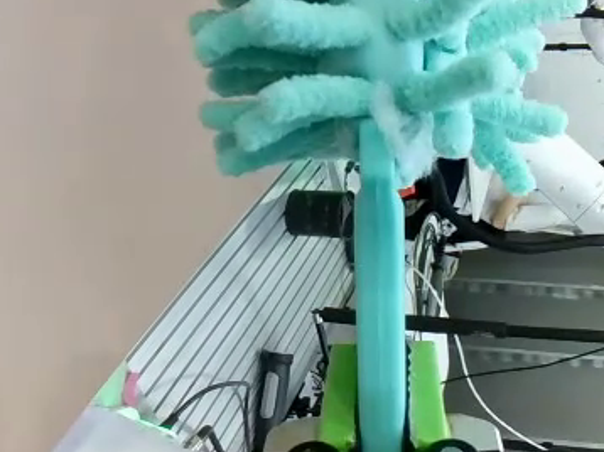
From the camera, how far is the point at column 210, row 312 in cm? Leave out the unit.
82.7
What's the camera's distance to the point at column 58, row 139 in cm? Leave out the unit.
39.6
What's the depth to the point at column 4, row 405 in cm? Leave out the unit.
36.0
Of the point at column 211, row 44 and the point at column 76, row 253, is the latter farther from the camera? Return a boolean.
True
In the actual world, the point at column 76, row 253 is how far from the point at column 32, row 346 in cm? Leave out the unit.
7.4
